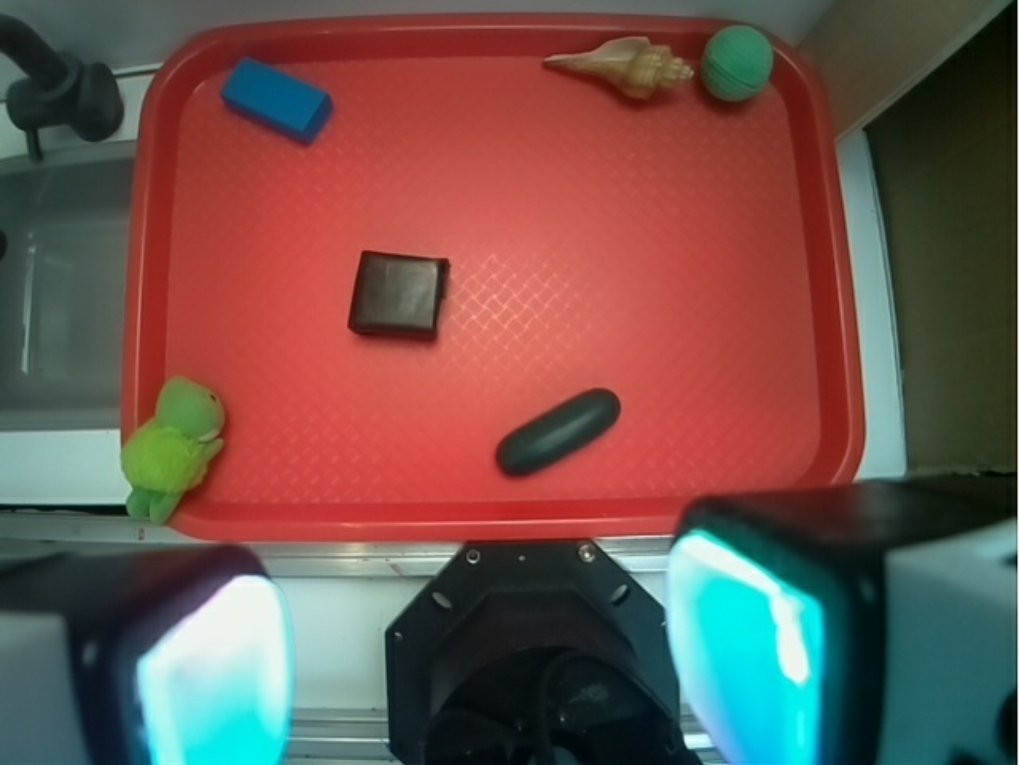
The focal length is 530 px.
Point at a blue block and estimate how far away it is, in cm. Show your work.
Pixel: (276, 98)
Opposite edges: (264, 125), (289, 75)
Size in the image = sqrt((289 - 264)^2 + (125 - 75)^2) = 56 px
Real size ≈ 3.3 cm
Depth = focal length * real size / size in the image = 530 * 3.3 / 56 = 31.2 cm
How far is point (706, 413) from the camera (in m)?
0.29
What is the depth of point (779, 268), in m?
0.30
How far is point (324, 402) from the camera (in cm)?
29.2
